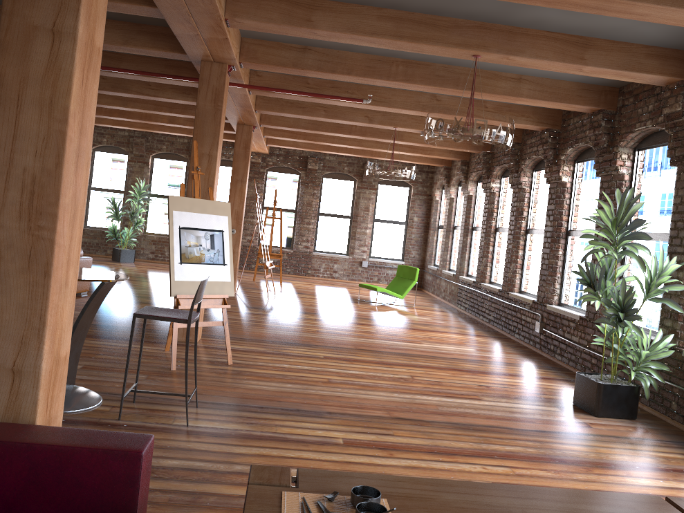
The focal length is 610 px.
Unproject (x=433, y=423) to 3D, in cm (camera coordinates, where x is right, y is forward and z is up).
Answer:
(71, 484, -130)

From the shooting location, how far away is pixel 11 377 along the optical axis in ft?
7.67

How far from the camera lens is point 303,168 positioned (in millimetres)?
15866

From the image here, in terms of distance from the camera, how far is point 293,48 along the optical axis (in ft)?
21.8

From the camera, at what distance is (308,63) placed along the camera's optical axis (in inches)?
263

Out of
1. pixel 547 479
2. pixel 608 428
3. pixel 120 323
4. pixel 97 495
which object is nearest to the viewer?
pixel 97 495

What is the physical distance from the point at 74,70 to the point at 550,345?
24.1 ft

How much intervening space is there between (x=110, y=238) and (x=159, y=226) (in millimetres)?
1342

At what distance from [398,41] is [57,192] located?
378 cm

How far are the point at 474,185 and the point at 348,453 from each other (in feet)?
31.4

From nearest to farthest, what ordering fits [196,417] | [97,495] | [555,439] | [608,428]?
[97,495], [196,417], [555,439], [608,428]

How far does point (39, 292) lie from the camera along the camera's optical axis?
233 cm

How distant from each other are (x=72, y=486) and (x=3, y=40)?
5.39 ft

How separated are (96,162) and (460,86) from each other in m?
11.7

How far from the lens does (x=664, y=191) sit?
250 inches

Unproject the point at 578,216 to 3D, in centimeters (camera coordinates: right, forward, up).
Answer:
(317, 821, 54)

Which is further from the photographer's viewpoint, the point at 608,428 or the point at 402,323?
the point at 402,323

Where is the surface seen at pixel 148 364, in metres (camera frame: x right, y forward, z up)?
(-1.78, 5.67, -0.98)

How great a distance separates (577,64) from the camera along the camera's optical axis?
544 centimetres

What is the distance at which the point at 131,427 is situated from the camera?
159 inches

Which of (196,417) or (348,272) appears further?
(348,272)

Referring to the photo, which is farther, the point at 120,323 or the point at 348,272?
the point at 348,272

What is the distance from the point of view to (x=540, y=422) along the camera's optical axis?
17.1 feet
